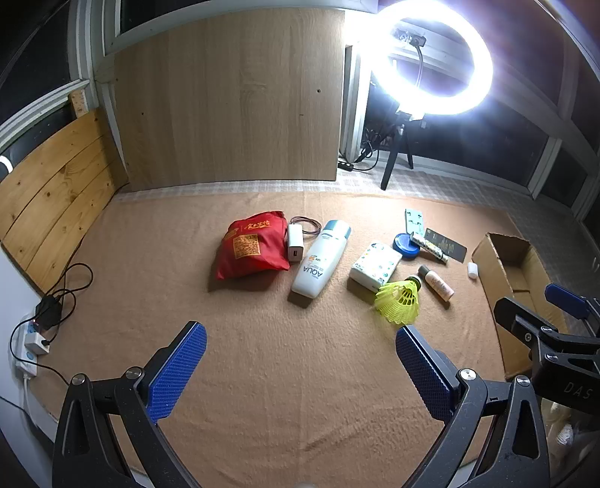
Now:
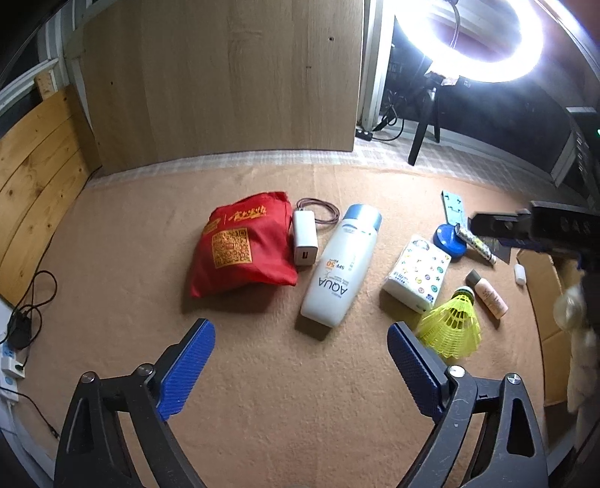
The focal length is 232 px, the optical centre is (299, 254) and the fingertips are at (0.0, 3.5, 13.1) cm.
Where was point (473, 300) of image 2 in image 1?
[420, 285]
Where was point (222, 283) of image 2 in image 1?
[240, 269]
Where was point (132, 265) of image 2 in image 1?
[166, 260]
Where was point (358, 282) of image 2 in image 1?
[331, 271]
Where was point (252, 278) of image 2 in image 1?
[260, 265]
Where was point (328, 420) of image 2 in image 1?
[309, 362]
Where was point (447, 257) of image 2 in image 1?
[399, 255]
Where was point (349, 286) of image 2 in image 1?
[324, 272]
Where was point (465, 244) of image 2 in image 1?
[419, 247]
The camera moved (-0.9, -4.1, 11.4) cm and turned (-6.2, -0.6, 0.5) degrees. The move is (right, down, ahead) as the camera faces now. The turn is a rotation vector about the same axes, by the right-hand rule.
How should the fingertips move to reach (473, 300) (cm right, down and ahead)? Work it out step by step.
Same point in image 1: (420, 285)
Lens distortion: too large to triangulate
Depth ≈ 19.9 cm
Right of the camera ≈ 19.2 cm
Down from the camera ≈ 5.1 cm
From the fingertips = (right, down, depth) - fingertips = (19.2, 5.1, 19.9) - (0.0, 3.5, 13.1) = (19.2, 1.6, 6.8) cm
Between the fingers? no
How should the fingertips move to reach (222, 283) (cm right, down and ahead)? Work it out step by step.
Same point in image 1: (240, 269)
Lens distortion: small
Without the rotation = (240, 269) rotated by (6.2, 0.6, -0.5) degrees = (243, 244)
Disparity in y = 244 - 283 = -39 px
Pixels from centre = 244 - 254 = -10 px
Depth = (focal length · move down - pixels from centre · move ahead) / disparity = (232 · (-4.1) - (-10) · 11.4) / (-39) = (-951.2 - (-114)) / (-39) = -837.2 / (-39) = 21.5 cm
Right of the camera ≈ -7.4 cm
Down from the camera ≈ 2.8 cm
From the fingertips = (right, down, depth) - fingertips = (-7.4, 2.8, 21.5) - (0.0, 3.5, 13.1) = (-7.4, -0.7, 8.4) cm
Between the fingers? no
